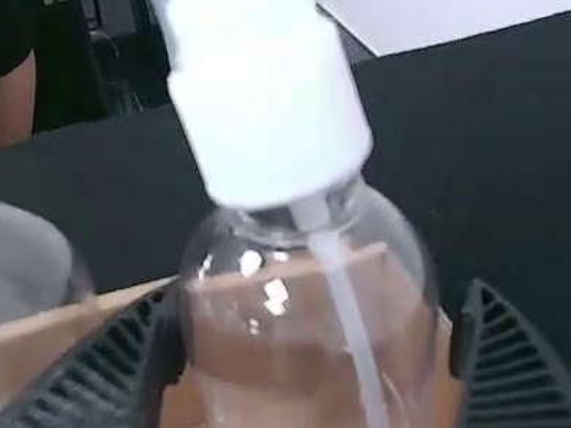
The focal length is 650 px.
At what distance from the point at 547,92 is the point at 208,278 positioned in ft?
0.747

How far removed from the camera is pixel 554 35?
325mm

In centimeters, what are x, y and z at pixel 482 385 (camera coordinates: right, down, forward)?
(2.8, 2.5, 9.6)

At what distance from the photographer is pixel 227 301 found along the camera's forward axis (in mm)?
105

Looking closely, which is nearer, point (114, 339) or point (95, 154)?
point (114, 339)

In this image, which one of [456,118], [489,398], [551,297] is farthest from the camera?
[456,118]

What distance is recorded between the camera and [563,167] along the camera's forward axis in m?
0.248

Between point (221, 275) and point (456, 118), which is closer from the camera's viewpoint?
point (221, 275)

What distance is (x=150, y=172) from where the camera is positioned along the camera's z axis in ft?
0.869

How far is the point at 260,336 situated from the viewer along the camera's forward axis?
107mm

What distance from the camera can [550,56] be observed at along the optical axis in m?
0.310

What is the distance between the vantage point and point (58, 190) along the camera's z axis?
26.2cm

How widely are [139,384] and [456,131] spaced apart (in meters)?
0.200

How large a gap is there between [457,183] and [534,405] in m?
0.157

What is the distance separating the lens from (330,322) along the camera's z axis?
107 mm

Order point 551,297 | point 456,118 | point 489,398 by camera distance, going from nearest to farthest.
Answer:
point 489,398, point 551,297, point 456,118

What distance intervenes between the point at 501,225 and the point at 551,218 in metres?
0.018

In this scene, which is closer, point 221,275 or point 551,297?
point 221,275

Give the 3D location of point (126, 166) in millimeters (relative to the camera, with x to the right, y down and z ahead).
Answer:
(-66, -20, 267)

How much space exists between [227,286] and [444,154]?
0.554 feet

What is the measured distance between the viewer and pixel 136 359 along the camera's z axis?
100 mm

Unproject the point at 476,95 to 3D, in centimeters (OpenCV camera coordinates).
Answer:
(8.1, -5.1, 28.1)

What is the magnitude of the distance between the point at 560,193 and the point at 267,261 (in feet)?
0.553
